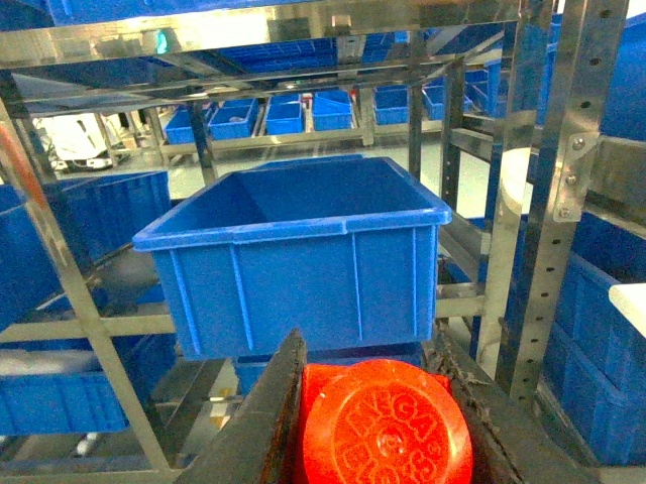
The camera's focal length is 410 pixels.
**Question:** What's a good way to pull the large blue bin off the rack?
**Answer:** Grip it firmly by its rim and slide it out slowly, keeping it level and clear of the metal posts.

**Question:** distance between the point at x=352, y=164 and the spot at x=383, y=428 in centimetres?
**Answer:** 84.0

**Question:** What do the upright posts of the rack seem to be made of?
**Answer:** They look like they're made of shiny metal, probably steel.

**Question:** Quick sanity check: the point at x=318, y=375 more than 5 cm out from the camera? Return a boolean.
**Answer:** True

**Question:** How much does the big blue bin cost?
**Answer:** The photo doesn't show a price, so I can't tell what the bin costs.

**Question:** Which is nearer in depth, the point at x=352, y=164 or the spot at x=383, y=428?
**Answer:** spot at x=383, y=428

**Question:** what depth is the point at x=401, y=232 at
Measure in centimetres.
**Answer:** 44.2

